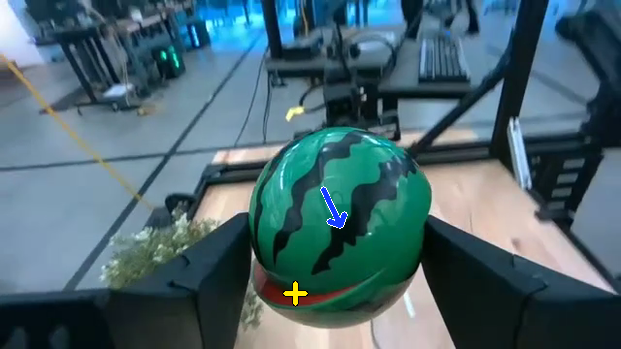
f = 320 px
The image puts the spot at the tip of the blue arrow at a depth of 9 cm.
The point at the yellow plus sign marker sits 9 cm from the camera.
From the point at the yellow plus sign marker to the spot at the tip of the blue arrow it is 3 cm.
